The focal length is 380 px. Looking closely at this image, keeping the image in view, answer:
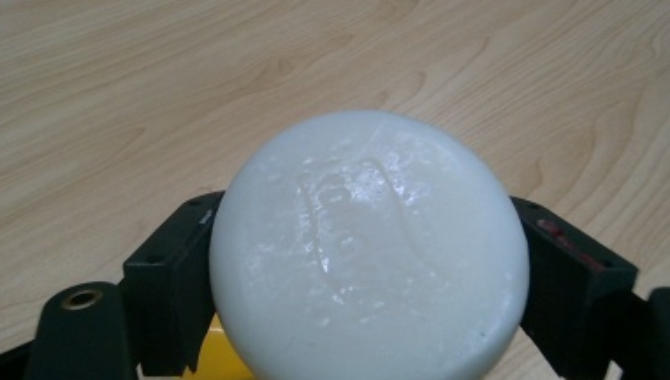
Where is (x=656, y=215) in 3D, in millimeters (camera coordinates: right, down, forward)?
(191, 15, 233)

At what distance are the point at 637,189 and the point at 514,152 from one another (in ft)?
0.247

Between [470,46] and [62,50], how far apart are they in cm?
29.9

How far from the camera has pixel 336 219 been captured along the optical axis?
0.221 ft

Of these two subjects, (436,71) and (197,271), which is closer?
(197,271)

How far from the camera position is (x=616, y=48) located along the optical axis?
295 mm

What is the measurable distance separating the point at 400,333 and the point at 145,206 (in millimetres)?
200

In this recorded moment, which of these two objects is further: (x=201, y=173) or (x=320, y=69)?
(x=320, y=69)

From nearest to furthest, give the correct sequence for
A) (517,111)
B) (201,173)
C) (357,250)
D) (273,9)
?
(357,250) < (201,173) < (517,111) < (273,9)

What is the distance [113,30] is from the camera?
279 millimetres

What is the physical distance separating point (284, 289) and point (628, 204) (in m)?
0.253

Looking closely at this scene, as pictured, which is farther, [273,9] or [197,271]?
[273,9]

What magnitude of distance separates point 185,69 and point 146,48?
37mm

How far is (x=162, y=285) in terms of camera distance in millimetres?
63

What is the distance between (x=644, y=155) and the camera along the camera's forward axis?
0.252 metres

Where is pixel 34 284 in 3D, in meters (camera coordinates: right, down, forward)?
(-0.161, 0.050, 0.196)

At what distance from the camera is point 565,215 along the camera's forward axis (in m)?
0.230

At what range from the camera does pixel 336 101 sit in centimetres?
26.0

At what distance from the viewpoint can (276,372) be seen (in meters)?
0.061

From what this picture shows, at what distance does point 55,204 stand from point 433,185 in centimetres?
23.3

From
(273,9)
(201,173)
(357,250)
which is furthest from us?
(273,9)

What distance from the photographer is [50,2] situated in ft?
0.946

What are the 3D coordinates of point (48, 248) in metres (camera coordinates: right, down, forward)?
(-0.160, 0.033, 0.204)
